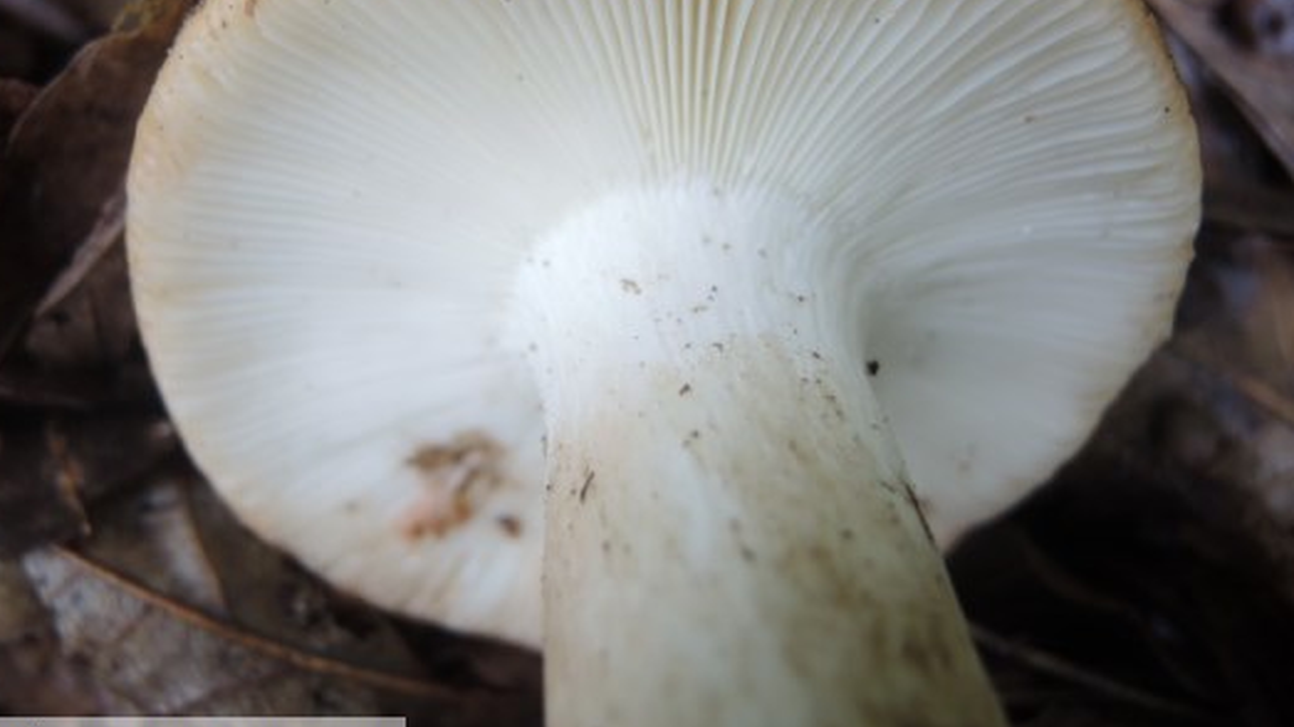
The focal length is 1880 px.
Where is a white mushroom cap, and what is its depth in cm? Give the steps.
Pixel: (612, 87)
Edge pixels: (129, 250), (1161, 58)
Size in the image = √((1161 - 129)² + (250 - 58)²) = 1050 px
Actual size ≈ 8.0 cm
Depth = focal length × actual size / size in the image = 1880 × 8.0 / 1050 = 14.3 cm
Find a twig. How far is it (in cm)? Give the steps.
Pixel: (1087, 678)
Edge pixels: (973, 636), (1221, 723)
Size in the image = √((1221 - 973)² + (723 - 636)²) = 263 px
Actual size ≈ 2.4 cm
Depth = focal length × actual size / size in the image = 1880 × 2.4 / 263 = 17.2 cm
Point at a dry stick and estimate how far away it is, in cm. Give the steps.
Pixel: (273, 646)
Edge pixels: (55, 552), (491, 696)
Size in the image = √((491 - 55)² + (696 - 552)²) = 459 px
Actual size ≈ 4.1 cm
Depth = focal length × actual size / size in the image = 1880 × 4.1 / 459 = 16.8 cm
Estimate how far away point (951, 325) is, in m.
0.161
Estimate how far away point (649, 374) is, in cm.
13.9
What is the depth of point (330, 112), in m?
0.140
